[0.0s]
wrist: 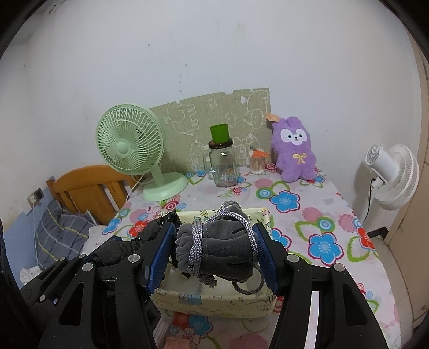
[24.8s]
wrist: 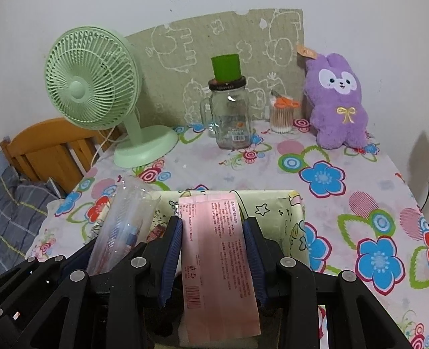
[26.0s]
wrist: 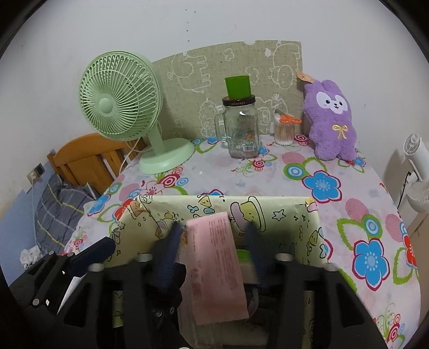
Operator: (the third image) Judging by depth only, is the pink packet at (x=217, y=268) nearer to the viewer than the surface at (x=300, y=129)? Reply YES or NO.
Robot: YES
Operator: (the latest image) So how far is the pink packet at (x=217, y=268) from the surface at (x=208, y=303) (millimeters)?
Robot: 27 millimetres
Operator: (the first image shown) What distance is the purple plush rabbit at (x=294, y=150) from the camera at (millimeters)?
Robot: 441 millimetres
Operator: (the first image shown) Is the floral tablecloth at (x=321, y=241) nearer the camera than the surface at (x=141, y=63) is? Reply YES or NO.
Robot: YES
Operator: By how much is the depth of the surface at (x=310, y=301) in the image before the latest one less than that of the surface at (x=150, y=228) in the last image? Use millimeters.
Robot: 134 millimetres
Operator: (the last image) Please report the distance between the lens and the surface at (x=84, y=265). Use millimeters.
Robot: 88 millimetres
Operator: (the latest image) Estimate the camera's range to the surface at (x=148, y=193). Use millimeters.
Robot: 344 millimetres
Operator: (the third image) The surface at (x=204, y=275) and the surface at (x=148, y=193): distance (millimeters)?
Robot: 280 millimetres
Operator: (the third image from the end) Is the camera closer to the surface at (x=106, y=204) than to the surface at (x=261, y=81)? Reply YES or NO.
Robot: NO
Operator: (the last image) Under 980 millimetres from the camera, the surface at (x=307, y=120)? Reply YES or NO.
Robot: YES
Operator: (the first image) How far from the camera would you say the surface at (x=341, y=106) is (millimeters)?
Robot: 440 millimetres
